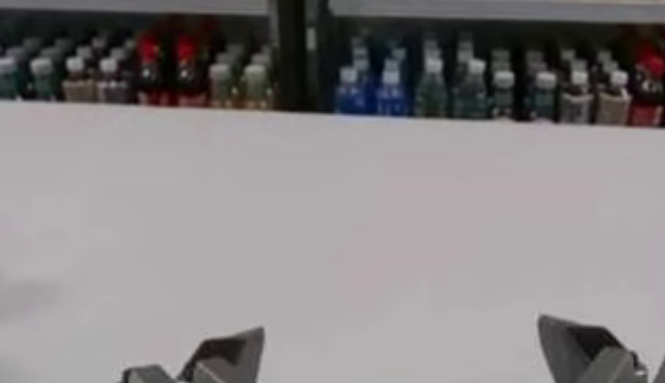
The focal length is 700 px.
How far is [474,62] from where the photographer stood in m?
1.313

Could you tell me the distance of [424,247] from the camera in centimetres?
42.9

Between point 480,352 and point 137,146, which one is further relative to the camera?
point 137,146

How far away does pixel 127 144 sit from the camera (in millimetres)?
567

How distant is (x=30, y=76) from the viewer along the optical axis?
146.4 centimetres

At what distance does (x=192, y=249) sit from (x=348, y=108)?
959 millimetres

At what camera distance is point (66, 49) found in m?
1.524

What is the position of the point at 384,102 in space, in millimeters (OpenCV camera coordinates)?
(103, -173, 1354)

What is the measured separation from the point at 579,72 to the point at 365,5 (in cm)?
43.1

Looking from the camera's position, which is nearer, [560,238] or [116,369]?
[116,369]

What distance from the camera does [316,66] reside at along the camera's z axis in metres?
1.266

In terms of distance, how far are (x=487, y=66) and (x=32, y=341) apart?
3.980 feet

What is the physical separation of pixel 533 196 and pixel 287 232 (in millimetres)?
172

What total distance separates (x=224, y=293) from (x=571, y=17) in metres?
1.044

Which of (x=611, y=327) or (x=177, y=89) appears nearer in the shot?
(x=611, y=327)

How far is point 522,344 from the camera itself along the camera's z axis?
348 mm

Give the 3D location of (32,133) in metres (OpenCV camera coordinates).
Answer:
(-0.241, -0.047, 0.585)

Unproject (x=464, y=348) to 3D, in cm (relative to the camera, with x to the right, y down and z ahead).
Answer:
(6.7, 7.9, 34.8)

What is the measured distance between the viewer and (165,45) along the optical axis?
4.704 ft

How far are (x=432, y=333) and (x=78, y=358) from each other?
17.6 cm

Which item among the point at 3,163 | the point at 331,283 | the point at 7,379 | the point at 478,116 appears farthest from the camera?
the point at 478,116

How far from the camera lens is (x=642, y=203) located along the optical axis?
467mm

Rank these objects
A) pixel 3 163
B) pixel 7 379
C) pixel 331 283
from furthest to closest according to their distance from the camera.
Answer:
pixel 3 163
pixel 331 283
pixel 7 379
